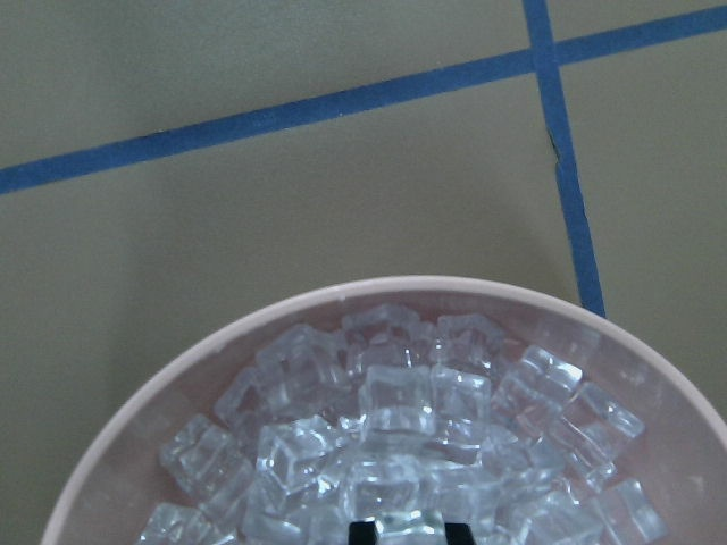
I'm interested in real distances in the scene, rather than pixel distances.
Input: What is the Euclidean distance between the spot at [347, 294] and the spot at [468, 241]?
Output: The distance separating the spot at [347, 294] and the spot at [468, 241] is roughly 4.5 inches.
Input: Give me the range from the camera to the spot at [561, 57].
Output: The spot at [561, 57] is at a depth of 8.8 inches.
Input: So how far is the spot at [695, 441] from the spot at [482, 517]?
Output: The spot at [482, 517] lies at a distance from the spot at [695, 441] of about 2.7 inches.
Input: the depth at the spot at [442, 262]?
Output: From the viewpoint of this photo, the spot at [442, 262] is 8.9 inches away.
